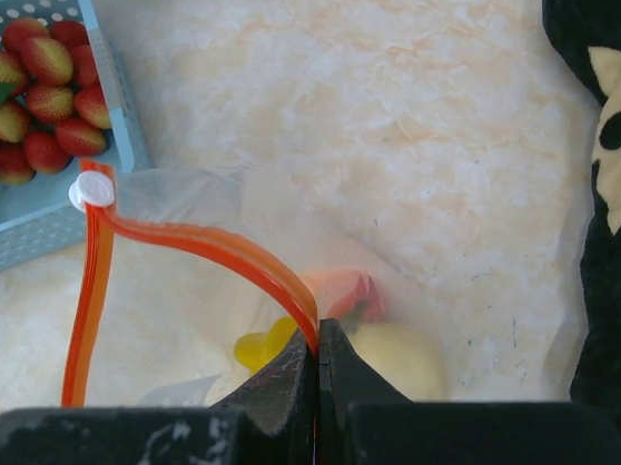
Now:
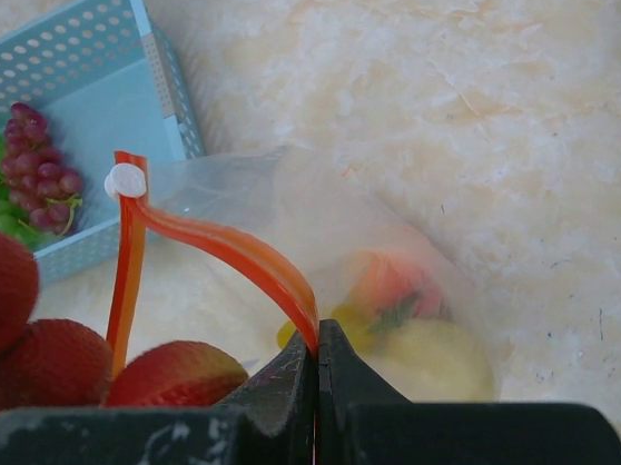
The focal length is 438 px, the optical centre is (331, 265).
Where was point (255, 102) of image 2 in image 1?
[201, 111]
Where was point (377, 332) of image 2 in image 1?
hidden
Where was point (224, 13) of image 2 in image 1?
[175, 25]
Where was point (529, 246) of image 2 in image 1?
[453, 260]
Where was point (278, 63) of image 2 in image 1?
[226, 77]
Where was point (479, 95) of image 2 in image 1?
[412, 121]
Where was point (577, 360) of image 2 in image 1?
[493, 366]
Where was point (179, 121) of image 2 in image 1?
[122, 118]
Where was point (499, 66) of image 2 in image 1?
[430, 98]
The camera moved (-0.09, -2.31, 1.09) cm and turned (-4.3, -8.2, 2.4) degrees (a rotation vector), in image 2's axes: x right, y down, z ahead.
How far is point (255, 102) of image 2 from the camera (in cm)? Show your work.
Same point in image 1: (201, 111)
Lens distortion: small
With the camera's turn undone = (201, 111) rotated by (4.3, 8.2, -2.4) degrees = (257, 83)
Shift in y = 83 - 102 = -19 px
Pixels from centre = 83 - 265 = -182 px
Depth = (focal length * move down - pixels from centre * move ahead) / shift = (438 * (-2.31) - (-182) * 1.09) / (-19) = (-1011.78 - (-198.38)) / (-19) = -813.4 / (-19) = 42.8 cm
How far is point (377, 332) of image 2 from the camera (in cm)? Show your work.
Same point in image 1: hidden, so can't triangulate
Depth ~ 34.3 cm
